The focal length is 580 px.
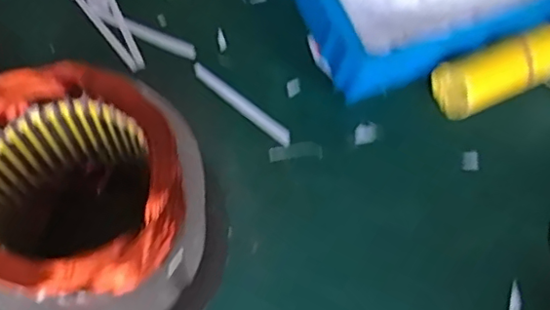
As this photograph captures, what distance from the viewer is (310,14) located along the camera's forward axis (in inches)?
21.90

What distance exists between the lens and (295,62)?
568 millimetres

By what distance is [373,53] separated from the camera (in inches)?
18.74

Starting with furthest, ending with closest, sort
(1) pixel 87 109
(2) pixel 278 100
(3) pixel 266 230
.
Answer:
(2) pixel 278 100 > (3) pixel 266 230 > (1) pixel 87 109

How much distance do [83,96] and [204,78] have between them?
200mm

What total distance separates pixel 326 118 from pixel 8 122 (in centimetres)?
28.8

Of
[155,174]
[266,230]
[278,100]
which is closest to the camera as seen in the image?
[155,174]

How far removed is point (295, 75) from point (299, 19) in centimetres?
6.2

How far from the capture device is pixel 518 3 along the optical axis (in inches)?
19.76

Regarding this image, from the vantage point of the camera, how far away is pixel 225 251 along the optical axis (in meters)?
0.48

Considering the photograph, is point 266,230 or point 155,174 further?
point 266,230

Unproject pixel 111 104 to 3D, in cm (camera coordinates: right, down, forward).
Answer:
(-10.0, -3.1, 35.2)

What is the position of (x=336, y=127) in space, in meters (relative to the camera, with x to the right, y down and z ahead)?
(0.057, -0.026, 0.542)

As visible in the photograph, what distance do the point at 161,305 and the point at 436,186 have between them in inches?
10.56

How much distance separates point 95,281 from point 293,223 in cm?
22.1

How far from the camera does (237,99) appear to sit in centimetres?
54.0

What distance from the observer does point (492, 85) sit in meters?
0.56

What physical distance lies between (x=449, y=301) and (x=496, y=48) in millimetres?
235

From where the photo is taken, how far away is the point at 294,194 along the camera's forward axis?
1.676ft

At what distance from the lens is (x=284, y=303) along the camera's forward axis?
473 millimetres

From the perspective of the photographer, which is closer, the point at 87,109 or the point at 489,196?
the point at 87,109

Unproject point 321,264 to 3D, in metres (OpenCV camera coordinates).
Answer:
(0.039, 0.092, 0.487)

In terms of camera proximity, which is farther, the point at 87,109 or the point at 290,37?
the point at 290,37
